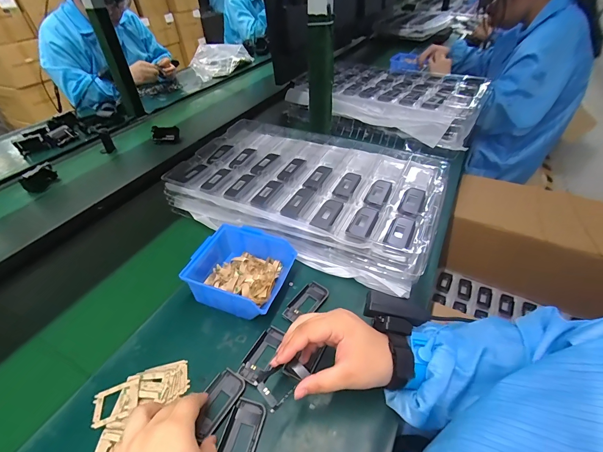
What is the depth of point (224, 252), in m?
0.436
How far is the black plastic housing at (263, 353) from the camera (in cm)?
40.1
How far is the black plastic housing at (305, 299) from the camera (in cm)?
46.0
